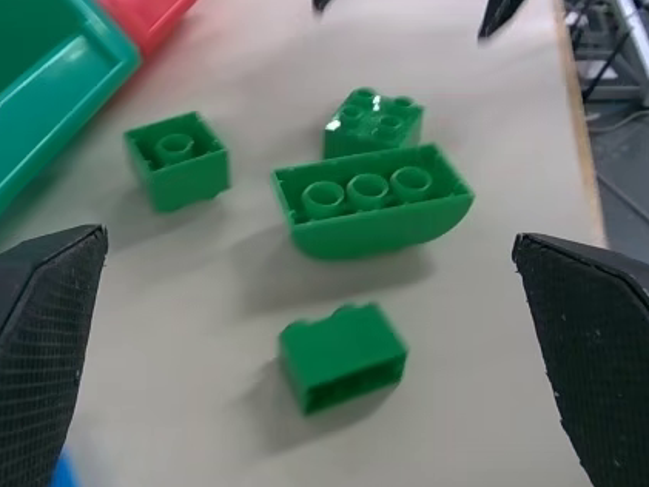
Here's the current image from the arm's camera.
[request] Pick the farther one: the spot at x=17, y=137 or the spot at x=130, y=60. Answer in a sentence.
[reply] It's the spot at x=130, y=60.
[request] Looking at this photo, is the spot at x=99, y=438 farther from the camera than the spot at x=207, y=131?
[reply] No.
[request] Is the spot at x=450, y=304 nearer to the camera than the spot at x=575, y=259, or the other way round? Answer in a sentence.
[reply] I'd say the spot at x=575, y=259.
[request] Camera distance of the spot at x=517, y=247? Tell me briefly.
[reply] Approximately 10.8 cm.
[request] Please compute the straight-line distance between the spot at x=517, y=247 and the spot at x=450, y=304. Answer in a sentence.
[reply] They're about 9.3 cm apart.
[request] Can you measure the spot at x=207, y=131 to the spot at x=17, y=137? Tell me briefly.
[reply] Just about 6.8 cm.
[request] How far is it from the spot at x=575, y=259 over to the spot at x=130, y=60? Answer in a sentence.
[reply] It comes to 22.0 cm.
